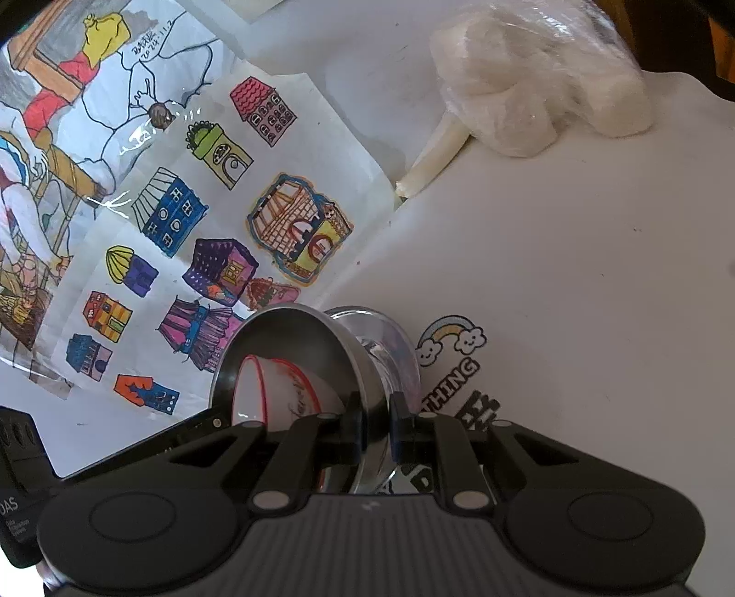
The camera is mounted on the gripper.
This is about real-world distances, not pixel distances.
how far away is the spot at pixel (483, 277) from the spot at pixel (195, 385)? About 31.5 cm apart.
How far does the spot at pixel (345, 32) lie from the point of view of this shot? Estimated at 22.7 cm.
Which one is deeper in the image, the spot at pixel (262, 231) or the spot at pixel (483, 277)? The spot at pixel (262, 231) is the more distant one.
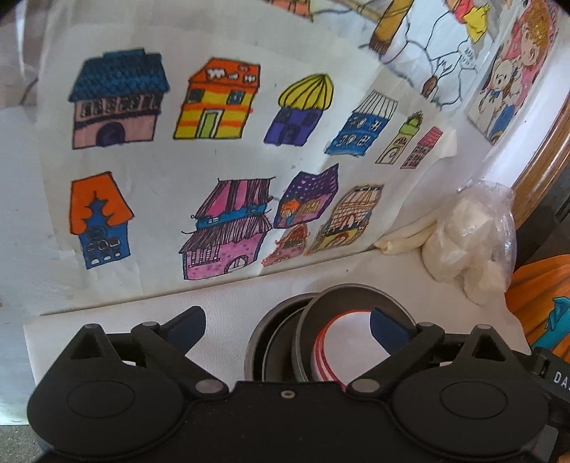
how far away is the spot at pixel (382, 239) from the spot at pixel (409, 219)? About 6.6 cm apart.
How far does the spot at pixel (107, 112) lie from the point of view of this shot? Estimated at 9.2 cm.
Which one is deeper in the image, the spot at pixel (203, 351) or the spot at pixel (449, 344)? The spot at pixel (203, 351) is the more distant one.
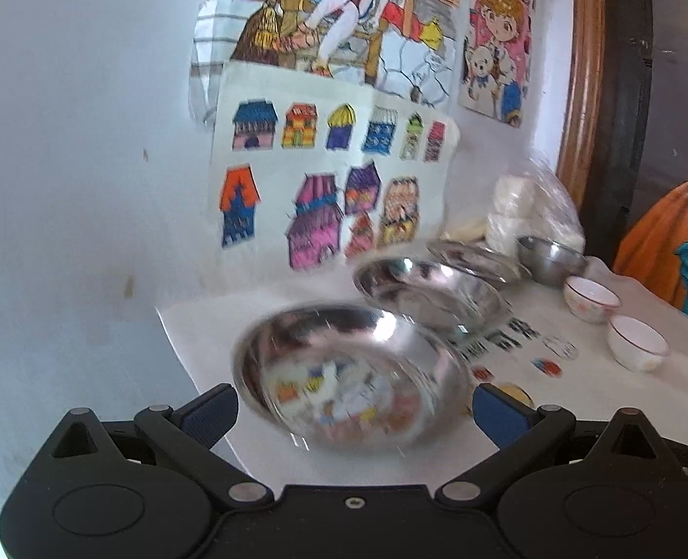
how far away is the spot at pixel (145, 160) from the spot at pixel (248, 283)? About 17.4 cm apart.
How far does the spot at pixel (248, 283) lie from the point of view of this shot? Estimated at 38.8 cm.
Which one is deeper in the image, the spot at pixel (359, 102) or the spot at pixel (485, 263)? The spot at pixel (485, 263) is the more distant one.
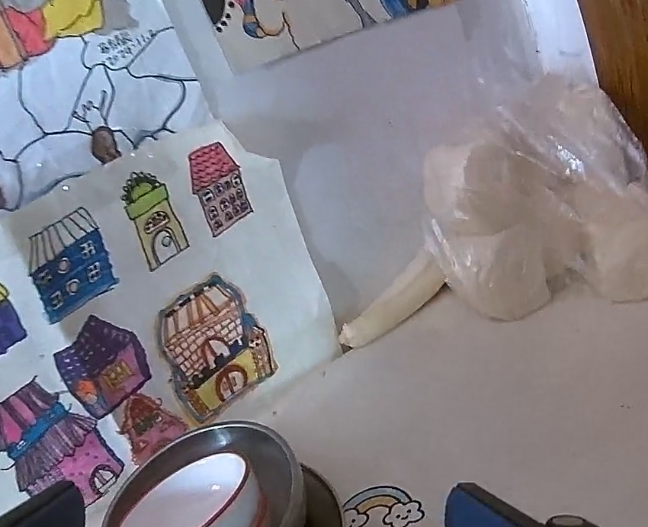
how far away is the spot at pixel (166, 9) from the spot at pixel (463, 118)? About 28.4 cm apart.
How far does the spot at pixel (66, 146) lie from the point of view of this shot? Estimated at 33.4 cm.
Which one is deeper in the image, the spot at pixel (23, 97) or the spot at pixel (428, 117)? The spot at pixel (428, 117) is the more distant one.
